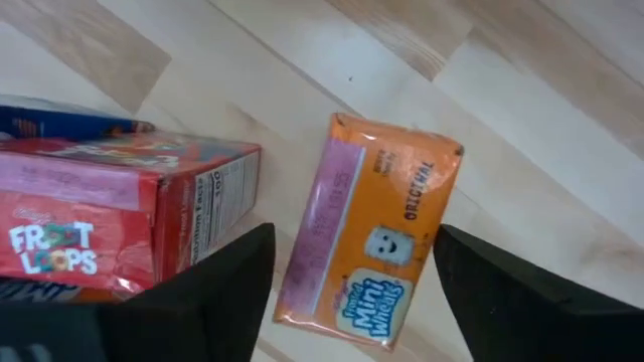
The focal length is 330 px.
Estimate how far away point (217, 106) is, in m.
0.21
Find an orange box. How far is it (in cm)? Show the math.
Position in the image: (387, 169)
Edges: (337, 336), (399, 128)
Span in the image = √((399 − 337)² + (336 − 128)²) = 217 px
True span ≈ 6.6 cm
Depth = focal length × true span / span in the image = 330 × 6.6 / 217 = 10.0 cm
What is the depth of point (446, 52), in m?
0.20
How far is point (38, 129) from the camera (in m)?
0.13
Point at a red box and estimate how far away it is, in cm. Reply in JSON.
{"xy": [122, 204], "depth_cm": 10.0}
